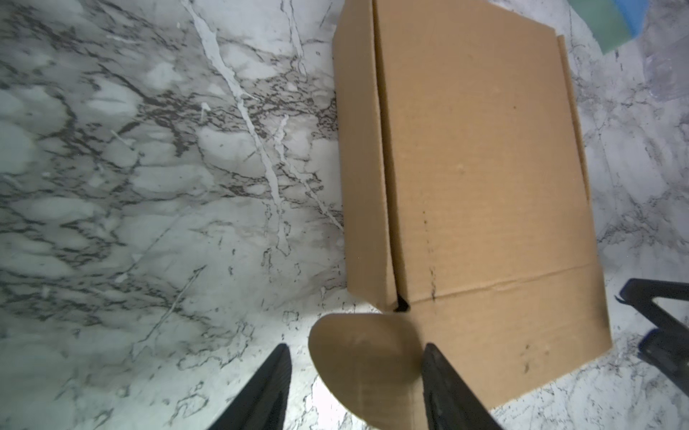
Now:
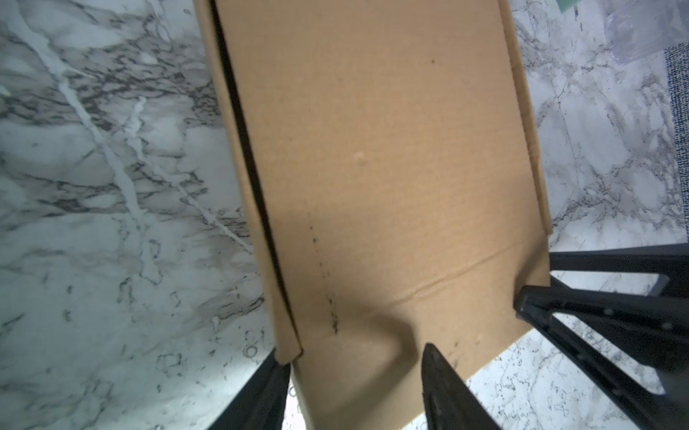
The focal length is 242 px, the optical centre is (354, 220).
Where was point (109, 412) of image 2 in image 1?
[251, 349]
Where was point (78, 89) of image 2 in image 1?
[248, 108]
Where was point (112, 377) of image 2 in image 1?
[254, 322]
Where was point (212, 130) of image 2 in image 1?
[329, 142]
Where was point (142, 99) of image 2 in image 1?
[286, 116]
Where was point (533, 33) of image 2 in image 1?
[577, 72]
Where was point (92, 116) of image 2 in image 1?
[255, 127]
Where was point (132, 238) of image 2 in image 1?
[273, 218]
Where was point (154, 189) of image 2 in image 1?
[289, 183]
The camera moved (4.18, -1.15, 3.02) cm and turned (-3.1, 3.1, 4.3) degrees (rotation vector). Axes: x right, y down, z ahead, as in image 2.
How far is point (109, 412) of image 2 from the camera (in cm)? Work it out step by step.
In image 1: (251, 349)
Lens distortion: small, but non-square pixels can throw off triangulation
Depth ≈ 9.6 cm
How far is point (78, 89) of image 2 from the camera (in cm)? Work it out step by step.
In image 1: (248, 108)
Lens distortion: small, but non-square pixels can throw off triangulation
Depth ≈ 9.8 cm
